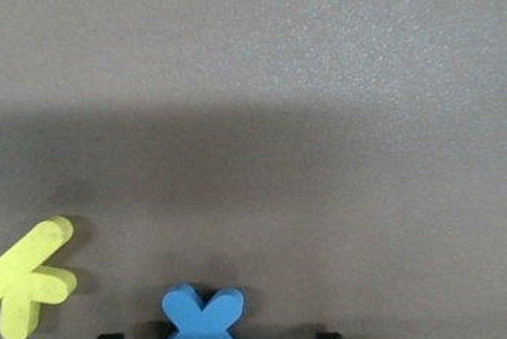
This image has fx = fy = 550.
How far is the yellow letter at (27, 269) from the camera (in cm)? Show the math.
Real span ~ 2.0 cm
Edges: (9, 248), (58, 304)
Apparent span = sqrt((58 - 9)**2 + (304 - 248)**2) = 74 px
Distance = focal length * real span / apparent span = 550 * 2.0 / 74 = 14.9 cm
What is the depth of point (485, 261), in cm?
15.7
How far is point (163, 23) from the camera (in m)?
0.152
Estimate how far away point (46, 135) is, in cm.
15.4
